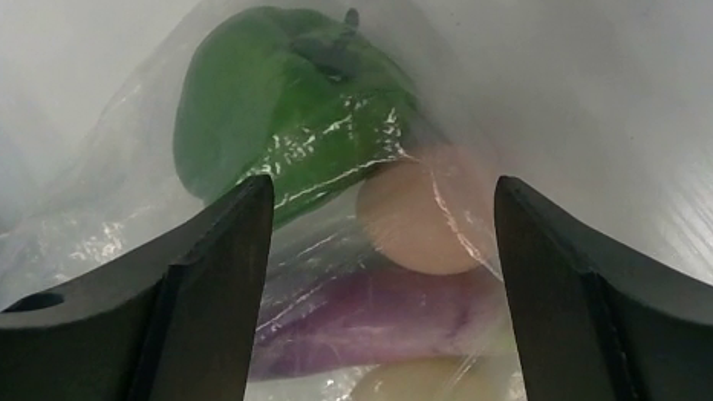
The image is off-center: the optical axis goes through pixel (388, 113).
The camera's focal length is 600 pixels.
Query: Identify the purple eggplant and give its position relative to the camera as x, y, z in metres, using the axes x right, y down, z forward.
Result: (-0.003, 0.073, 0.218)
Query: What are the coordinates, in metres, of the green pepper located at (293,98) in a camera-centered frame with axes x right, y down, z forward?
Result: (-0.030, -0.005, 0.189)
